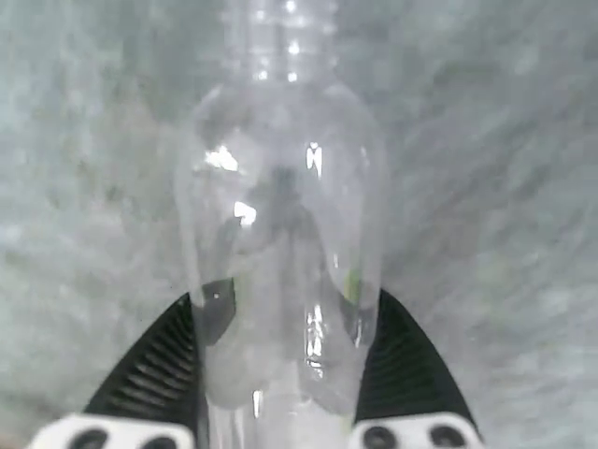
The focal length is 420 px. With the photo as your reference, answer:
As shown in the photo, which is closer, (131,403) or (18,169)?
(131,403)

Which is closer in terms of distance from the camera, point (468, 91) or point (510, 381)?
point (468, 91)

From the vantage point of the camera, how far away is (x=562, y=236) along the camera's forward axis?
10.5 cm

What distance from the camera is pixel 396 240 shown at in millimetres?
110

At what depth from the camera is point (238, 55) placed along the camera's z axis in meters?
0.092

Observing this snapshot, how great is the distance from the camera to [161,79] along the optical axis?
0.099 metres

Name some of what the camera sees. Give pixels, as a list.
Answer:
- clear uncapped bottle (281,186)

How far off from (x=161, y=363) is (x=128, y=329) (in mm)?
55

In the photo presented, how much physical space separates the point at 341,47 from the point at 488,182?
47 mm

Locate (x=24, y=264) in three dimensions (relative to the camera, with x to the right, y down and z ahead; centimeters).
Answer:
(-9.0, 1.2, 13.4)

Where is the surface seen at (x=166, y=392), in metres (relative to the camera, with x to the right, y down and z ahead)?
(-0.029, 0.035, 0.088)

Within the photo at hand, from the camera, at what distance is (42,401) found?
169 millimetres

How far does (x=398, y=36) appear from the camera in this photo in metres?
0.088

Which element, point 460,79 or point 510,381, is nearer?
point 460,79

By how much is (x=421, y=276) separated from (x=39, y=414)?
166 millimetres

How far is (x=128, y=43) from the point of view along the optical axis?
0.096 m

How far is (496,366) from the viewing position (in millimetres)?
128
